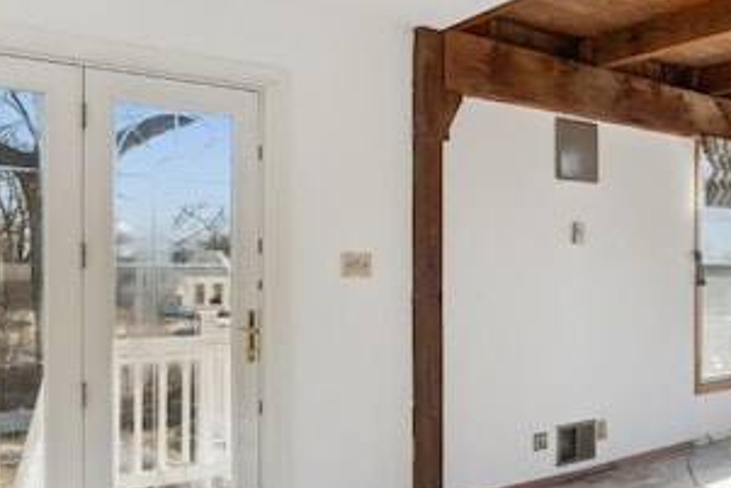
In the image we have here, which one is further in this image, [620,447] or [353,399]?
[620,447]

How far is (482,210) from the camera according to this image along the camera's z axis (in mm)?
4055

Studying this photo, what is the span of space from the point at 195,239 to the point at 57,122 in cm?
68

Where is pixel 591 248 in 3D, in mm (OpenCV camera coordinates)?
(1413, 35, 4569)

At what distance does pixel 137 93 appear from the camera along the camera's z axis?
303 cm

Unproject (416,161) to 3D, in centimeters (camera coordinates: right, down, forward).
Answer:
(26, -41, 377)

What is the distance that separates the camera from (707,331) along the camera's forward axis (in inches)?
210

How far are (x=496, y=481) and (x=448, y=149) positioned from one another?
71.9 inches

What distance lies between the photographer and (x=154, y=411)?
303cm

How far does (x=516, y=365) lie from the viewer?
13.6 feet

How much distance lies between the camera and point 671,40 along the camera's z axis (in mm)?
4012

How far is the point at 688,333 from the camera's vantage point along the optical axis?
16.8ft

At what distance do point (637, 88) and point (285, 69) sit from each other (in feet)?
8.26

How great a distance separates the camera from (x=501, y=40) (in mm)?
4164

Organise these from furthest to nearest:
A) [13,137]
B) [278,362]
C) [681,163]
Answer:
1. [681,163]
2. [278,362]
3. [13,137]

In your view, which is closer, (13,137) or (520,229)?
(13,137)

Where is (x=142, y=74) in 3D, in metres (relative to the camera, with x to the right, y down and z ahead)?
(-0.88, -0.67, 3.04)

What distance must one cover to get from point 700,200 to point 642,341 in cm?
120

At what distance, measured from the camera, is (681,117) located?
16.5ft

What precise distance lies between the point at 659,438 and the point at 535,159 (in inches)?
83.5

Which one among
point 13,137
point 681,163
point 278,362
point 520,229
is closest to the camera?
point 13,137

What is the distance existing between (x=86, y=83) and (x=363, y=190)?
1304 millimetres
